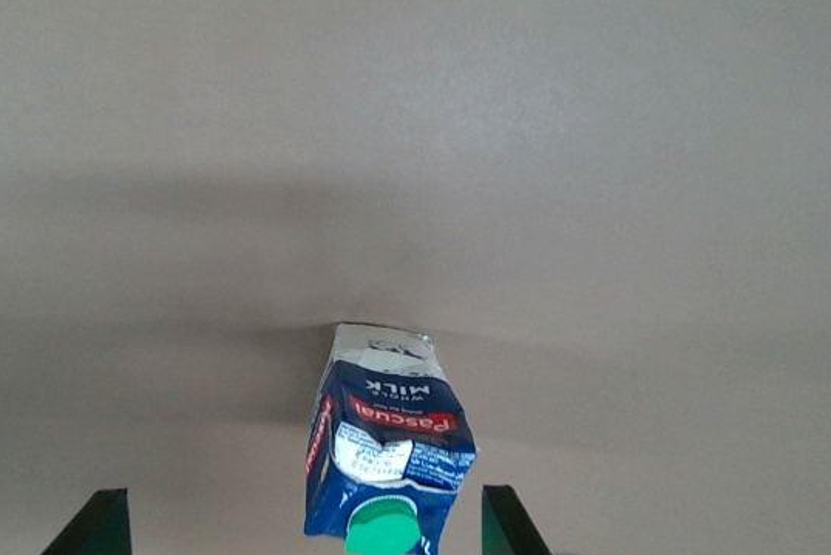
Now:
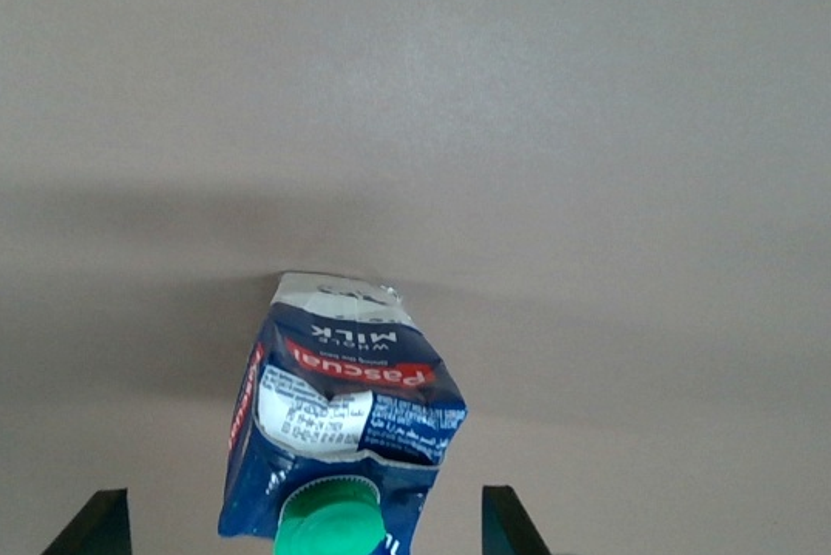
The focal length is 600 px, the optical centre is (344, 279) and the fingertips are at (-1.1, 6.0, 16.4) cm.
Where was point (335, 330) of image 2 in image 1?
[384, 383]
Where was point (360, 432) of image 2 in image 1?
[403, 467]
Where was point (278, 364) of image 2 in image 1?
[348, 420]
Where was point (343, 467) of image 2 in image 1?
[392, 490]
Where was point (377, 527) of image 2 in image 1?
[415, 532]
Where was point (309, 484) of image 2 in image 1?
[369, 501]
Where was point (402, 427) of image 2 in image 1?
[432, 464]
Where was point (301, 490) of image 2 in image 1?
[363, 505]
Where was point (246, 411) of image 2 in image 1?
[320, 446]
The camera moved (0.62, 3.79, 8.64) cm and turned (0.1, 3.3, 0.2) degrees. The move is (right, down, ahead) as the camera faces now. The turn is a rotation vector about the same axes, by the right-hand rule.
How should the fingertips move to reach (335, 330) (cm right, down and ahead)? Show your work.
In image 1: (384, 383)
Lens distortion: small
Corrected for the turn = (384, 383) rotated by (-0.1, -3.3, -0.2) degrees = (350, 384)
Disparity in y = 384 - 330 = 54 px
Pixels from centre = 384 - 279 = 105 px
Depth = (focal length * move down - pixels from centre * move ahead) / disparity = (600 * 3.79 - 105 * 8.64) / 54 = (2274 - 907.2) / 54 = 1366.8 / 54 = 25.3 cm
Right of the camera = (x - centre x) * depth / focal length = (335 - 344) * 25.3 / 600 = -0.4 cm
Down from the camera = (y - centre y) * depth / focal length = (330 - 279) * 25.3 / 600 = 2.2 cm
Offset = (right, down, depth) - fingertips = (-0.4, 2.2, 25.3) - (-1.1, 6.0, 16.4) = (0.7, -3.8, 8.9) cm
Between the fingers? no
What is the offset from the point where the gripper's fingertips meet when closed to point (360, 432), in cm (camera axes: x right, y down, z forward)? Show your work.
In image 1: (403, 467)
Lens distortion: small
Corrected for the turn = (403, 467) rotated by (-0.1, -3.3, -0.2) degrees = (369, 467)
Disparity in y = 467 - 432 = 35 px
Pixels from centre = 467 - 279 = 188 px
Depth = (focal length * move down - pixels from centre * move ahead) / disparity = (600 * 3.79 - 188 * 8.64) / 35 = (2274 - 1624.32) / 35 = 649.68 / 35 = 18.6 cm
Right of the camera = (x - centre x) * depth / focal length = (360 - 344) * 18.6 / 600 = 0.5 cm
Down from the camera = (y - centre y) * depth / focal length = (432 - 279) * 18.6 / 600 = 4.7 cm
Offset = (right, down, depth) - fingertips = (0.5, 4.7, 18.6) - (-1.1, 6.0, 16.4) = (1.6, -1.3, 2.2) cm
Between the fingers? no
